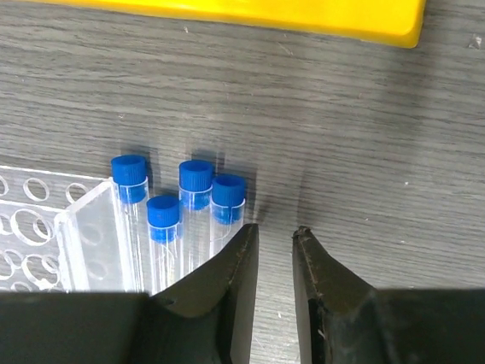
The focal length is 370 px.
Operator: Of two statements, 'the blue screw cap @ x=127, y=163 is left of the centre' and 'the blue screw cap @ x=127, y=163 is right of the centre', which is true, the first or the second? Return JSON.
Robot: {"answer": "the first"}
Operator: If the image were rotated by two quarter turns, would the blue screw cap @ x=127, y=163 sit on the left or right? Return JSON.
Robot: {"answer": "right"}
